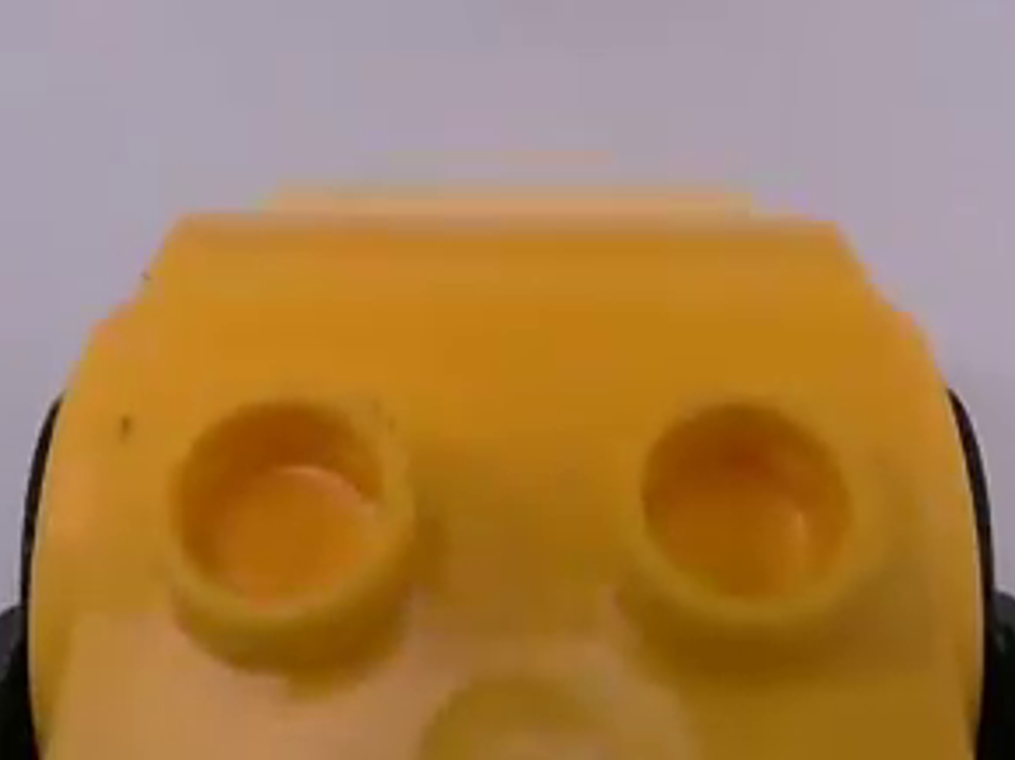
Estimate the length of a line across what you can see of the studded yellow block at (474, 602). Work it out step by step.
True size ≈ 5.2 cm
Endpoints: (33, 602), (978, 602)
Size in the image = 978 - 33 = 945 px
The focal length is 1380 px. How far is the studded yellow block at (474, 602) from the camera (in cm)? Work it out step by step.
Distance = focal length × true size / size in the image = 1380 × 5.2 / 945 = 7.6 cm
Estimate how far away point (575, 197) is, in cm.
13.0
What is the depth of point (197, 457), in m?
0.070
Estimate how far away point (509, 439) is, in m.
0.072
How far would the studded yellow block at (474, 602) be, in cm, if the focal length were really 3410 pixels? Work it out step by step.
Distance = focal length × true size / size in the image = 3410 × 5.2 / 945 = 18.8 cm
